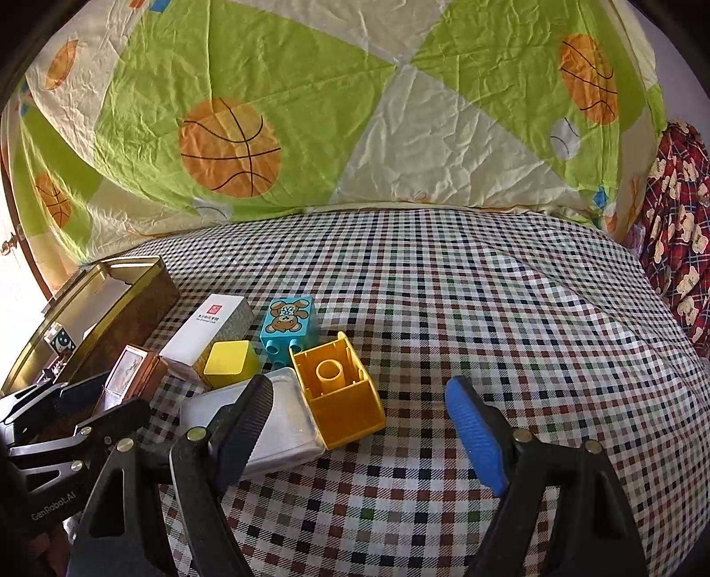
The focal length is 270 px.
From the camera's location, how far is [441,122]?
10.89 inches

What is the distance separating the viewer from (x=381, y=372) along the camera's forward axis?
17.5 centimetres

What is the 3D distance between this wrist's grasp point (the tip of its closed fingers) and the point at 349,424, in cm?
2.2

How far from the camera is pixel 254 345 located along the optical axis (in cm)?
20.1

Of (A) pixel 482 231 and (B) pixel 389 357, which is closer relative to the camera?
(B) pixel 389 357

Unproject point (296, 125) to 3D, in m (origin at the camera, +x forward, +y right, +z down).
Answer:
(0.282, -0.078, -0.226)

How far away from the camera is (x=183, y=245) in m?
0.369

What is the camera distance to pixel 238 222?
400 millimetres

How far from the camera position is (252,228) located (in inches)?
14.99

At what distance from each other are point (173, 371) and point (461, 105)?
1.363 ft

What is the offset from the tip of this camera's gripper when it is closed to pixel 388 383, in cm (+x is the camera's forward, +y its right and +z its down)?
(3.9, 1.8, 1.3)

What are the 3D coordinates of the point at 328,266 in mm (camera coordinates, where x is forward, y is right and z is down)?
(277, -30, -40)

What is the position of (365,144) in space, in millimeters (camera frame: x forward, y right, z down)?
(302, 10, -203)

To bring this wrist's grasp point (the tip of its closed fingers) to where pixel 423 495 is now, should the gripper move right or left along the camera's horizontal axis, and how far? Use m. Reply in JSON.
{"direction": "right", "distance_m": 0.032}

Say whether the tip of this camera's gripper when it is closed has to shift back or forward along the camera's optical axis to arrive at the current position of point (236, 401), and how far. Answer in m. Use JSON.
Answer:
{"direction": "back", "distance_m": 0.040}

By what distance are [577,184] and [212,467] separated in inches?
20.06

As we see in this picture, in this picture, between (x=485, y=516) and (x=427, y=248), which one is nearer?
(x=485, y=516)

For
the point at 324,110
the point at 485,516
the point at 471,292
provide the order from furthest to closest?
the point at 324,110 > the point at 471,292 > the point at 485,516

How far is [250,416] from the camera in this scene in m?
0.087

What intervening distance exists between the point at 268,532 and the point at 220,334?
0.452ft

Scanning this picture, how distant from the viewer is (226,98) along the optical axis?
0.809 ft

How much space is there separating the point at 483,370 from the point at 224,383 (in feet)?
0.557

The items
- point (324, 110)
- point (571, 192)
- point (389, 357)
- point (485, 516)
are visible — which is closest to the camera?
point (485, 516)

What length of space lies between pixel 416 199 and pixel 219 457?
0.370m

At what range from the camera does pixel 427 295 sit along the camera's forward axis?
23.0 cm

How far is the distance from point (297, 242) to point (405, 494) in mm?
289

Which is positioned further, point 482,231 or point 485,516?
point 482,231
